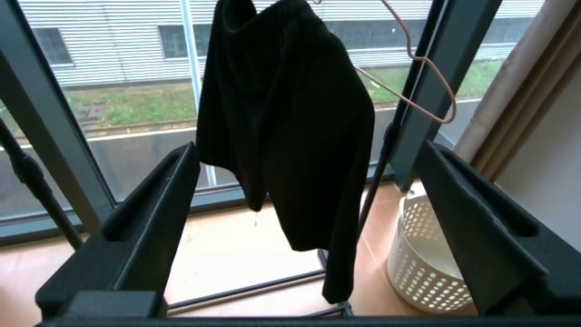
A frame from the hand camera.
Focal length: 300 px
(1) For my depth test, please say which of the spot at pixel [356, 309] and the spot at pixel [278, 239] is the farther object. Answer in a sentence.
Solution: The spot at pixel [278, 239] is further away.
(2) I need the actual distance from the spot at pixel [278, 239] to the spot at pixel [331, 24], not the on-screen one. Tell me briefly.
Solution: About 3ft.
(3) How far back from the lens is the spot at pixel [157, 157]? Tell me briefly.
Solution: About 5ft from the camera.
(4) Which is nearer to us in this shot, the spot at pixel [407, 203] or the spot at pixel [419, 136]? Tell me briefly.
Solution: The spot at pixel [407, 203], by the look of it.
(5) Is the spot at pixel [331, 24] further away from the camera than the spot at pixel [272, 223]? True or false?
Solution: False.
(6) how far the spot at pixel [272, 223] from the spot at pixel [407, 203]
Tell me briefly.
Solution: Just about 2ft.
